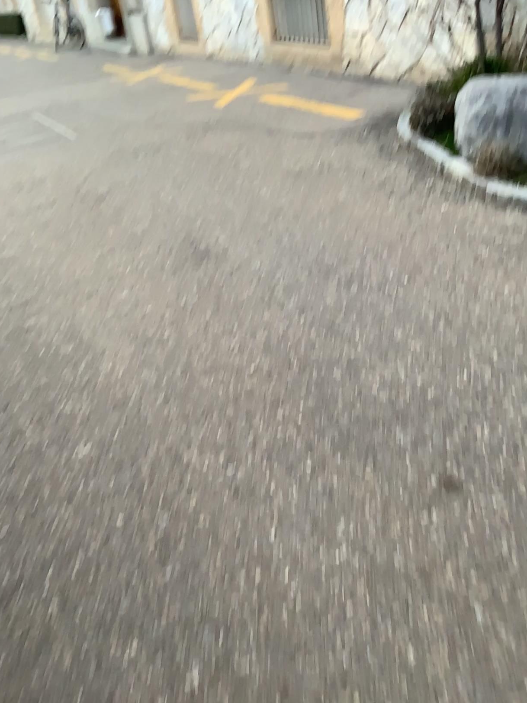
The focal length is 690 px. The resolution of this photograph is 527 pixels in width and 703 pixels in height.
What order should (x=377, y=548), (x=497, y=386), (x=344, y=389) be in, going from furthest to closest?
(x=344, y=389), (x=497, y=386), (x=377, y=548)

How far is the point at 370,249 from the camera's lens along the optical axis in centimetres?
314

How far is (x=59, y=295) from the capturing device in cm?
336

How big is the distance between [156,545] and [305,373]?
0.83 metres

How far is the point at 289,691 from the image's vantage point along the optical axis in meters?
1.41

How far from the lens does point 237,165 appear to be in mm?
4723

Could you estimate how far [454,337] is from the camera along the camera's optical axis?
7.85 feet

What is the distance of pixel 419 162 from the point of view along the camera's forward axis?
410 centimetres

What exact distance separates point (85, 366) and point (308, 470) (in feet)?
3.77

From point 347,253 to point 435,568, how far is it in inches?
72.1

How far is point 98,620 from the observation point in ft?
5.45

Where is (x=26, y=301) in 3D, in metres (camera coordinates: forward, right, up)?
(3.38, -1.15, 0.24)

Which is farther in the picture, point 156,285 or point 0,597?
point 156,285

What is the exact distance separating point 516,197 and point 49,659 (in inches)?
109

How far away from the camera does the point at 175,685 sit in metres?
1.47

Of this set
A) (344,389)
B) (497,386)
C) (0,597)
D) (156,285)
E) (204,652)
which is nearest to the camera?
(204,652)

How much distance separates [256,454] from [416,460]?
47 centimetres

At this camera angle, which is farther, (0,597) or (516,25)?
(516,25)

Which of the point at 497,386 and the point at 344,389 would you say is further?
the point at 344,389

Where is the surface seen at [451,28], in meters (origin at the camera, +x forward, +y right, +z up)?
(4.14, 1.14, 1.95)

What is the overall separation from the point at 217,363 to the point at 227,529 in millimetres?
845

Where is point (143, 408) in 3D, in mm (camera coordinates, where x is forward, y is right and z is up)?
(2392, -413, -197)

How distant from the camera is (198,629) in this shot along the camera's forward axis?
158cm
